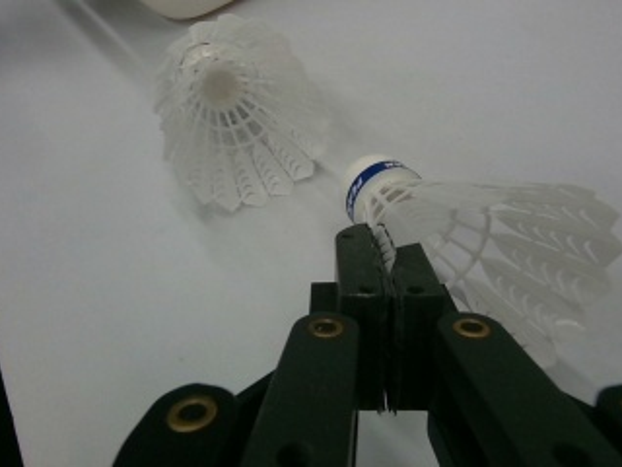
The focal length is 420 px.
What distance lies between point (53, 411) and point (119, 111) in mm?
160

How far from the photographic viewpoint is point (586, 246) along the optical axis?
115 millimetres

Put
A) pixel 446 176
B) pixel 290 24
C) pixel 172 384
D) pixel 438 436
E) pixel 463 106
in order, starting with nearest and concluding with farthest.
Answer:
pixel 438 436 → pixel 172 384 → pixel 446 176 → pixel 463 106 → pixel 290 24

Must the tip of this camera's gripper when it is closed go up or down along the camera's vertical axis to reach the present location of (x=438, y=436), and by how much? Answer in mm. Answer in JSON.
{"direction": "down", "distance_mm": 29}

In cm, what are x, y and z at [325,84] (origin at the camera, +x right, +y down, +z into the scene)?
(0.8, -7.8, 22.1)

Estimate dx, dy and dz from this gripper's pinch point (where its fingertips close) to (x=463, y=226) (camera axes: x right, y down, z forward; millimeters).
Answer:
(27, -8, 4)

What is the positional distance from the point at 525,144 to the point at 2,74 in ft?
1.052

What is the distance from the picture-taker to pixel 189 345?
0.488ft

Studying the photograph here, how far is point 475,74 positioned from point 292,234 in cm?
12.4

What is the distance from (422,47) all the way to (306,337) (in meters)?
0.205

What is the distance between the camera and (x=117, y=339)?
0.510 feet

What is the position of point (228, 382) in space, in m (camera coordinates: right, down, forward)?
(-0.027, 0.048, 0.138)

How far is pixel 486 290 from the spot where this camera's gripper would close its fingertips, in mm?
33

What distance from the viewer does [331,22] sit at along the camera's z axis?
256 millimetres

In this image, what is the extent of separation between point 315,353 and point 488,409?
1.00 inches

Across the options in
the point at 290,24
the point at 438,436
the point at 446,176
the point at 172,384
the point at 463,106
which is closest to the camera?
the point at 438,436

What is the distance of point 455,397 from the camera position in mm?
61

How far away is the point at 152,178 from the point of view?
0.203 metres

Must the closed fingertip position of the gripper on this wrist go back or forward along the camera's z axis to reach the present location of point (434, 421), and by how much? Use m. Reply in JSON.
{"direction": "back", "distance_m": 0.038}

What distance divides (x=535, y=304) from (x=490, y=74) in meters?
0.139

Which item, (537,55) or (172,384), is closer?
(172,384)

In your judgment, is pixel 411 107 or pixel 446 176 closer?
pixel 446 176

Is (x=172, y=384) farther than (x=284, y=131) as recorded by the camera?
No

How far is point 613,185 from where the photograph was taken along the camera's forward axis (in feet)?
0.503

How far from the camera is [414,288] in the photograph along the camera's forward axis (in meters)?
0.078

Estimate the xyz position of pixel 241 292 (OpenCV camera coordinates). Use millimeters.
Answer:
(-25, 22, 157)

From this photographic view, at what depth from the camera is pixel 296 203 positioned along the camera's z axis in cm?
17.7
